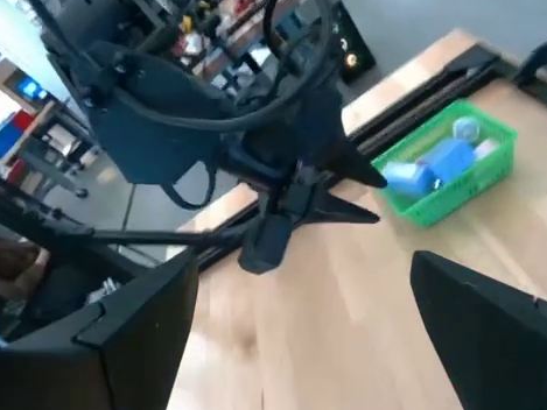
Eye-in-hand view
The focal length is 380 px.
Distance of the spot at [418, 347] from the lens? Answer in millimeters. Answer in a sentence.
I'd estimate 392mm.
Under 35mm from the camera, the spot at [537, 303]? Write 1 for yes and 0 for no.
0
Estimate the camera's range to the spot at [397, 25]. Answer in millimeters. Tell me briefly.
About 2617mm from the camera.
